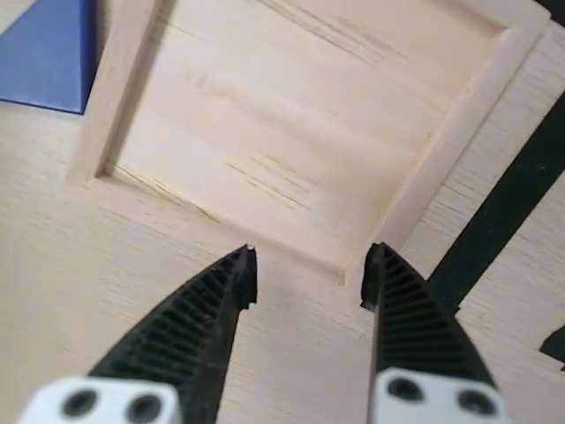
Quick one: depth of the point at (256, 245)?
15.8cm
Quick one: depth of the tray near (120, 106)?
13.9cm
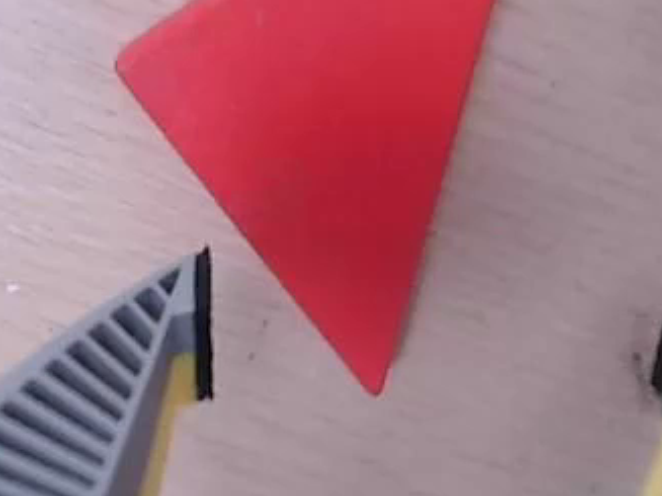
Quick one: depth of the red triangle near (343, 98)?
13.1cm
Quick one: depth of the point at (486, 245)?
14.8cm
